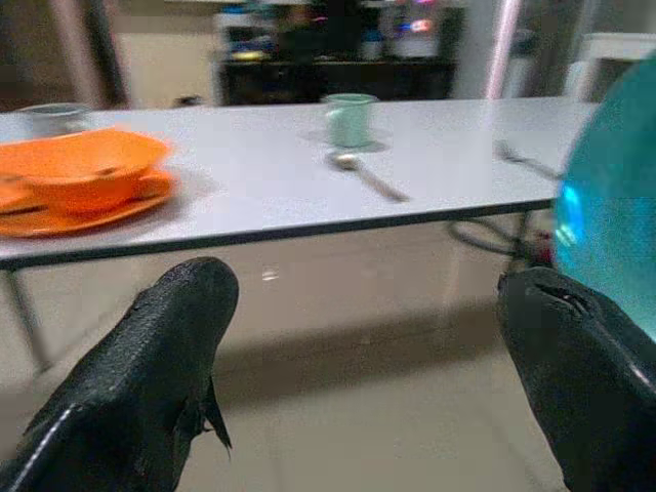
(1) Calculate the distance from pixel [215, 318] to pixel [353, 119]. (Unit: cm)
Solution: Roughly 63.4 cm.
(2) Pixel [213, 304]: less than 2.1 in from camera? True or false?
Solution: False.
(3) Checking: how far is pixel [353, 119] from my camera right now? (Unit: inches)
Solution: Roughly 26.7 in.
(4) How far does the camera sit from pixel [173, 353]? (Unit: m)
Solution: Roughly 0.068 m.
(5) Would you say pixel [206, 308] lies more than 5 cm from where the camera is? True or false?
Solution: True.
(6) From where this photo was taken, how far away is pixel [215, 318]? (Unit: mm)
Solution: Roughly 88 mm.
